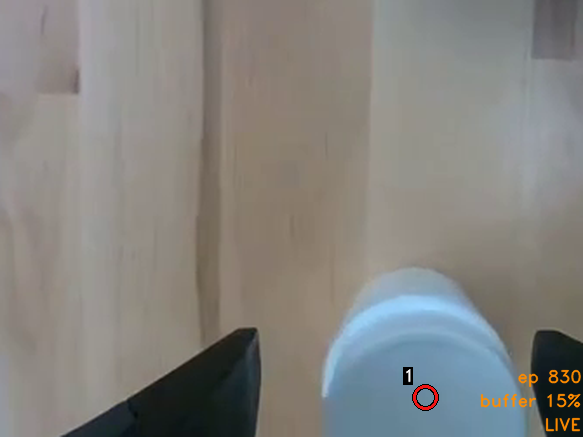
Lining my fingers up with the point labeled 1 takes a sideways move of 0.003 m right.
